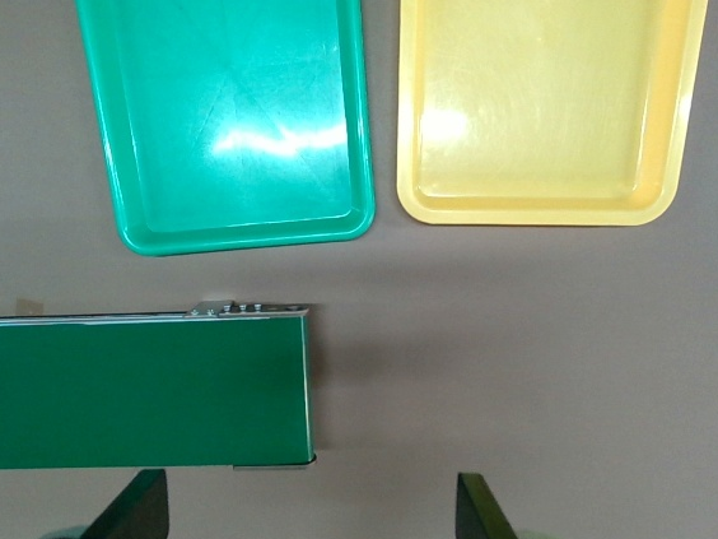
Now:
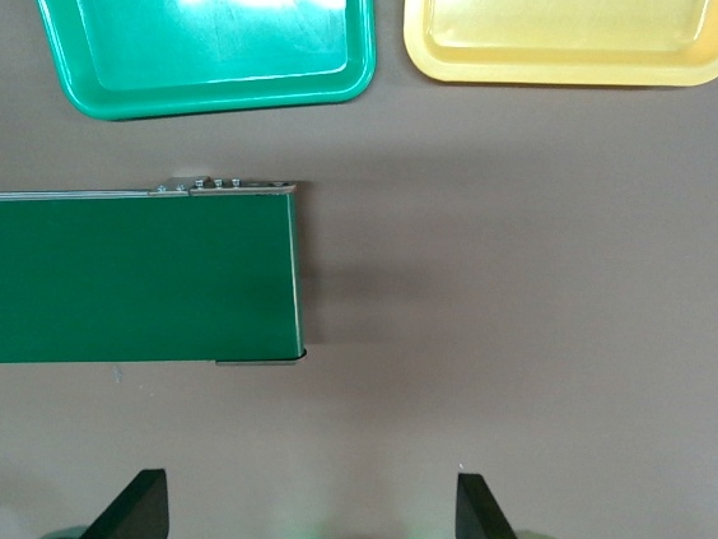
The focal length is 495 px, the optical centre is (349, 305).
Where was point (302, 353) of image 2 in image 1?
[312, 458]
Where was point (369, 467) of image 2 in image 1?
out of view
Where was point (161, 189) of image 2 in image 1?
[194, 313]
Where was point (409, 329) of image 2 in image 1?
[410, 435]
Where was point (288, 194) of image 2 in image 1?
[302, 316]
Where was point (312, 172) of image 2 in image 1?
[323, 297]
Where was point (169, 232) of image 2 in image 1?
[199, 349]
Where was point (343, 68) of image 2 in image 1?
[347, 213]
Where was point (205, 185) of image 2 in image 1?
[232, 309]
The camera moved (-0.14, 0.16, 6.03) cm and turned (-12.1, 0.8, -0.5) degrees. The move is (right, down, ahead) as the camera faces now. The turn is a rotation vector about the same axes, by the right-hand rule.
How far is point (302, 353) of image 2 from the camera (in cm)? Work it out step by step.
Match in image 1: (312, 458)
Lens distortion: small
With the camera's turn undone = (312, 458) rotated by (12.1, -0.8, 0.5) degrees = (306, 349)
Parallax in x = 306 - 302 = 4 px, too small to triangulate
Depth by eye ≈ 45.1 cm
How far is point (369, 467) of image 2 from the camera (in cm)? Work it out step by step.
Match in image 1: out of view, so can't triangulate
Depth by eye ≈ 58.9 cm
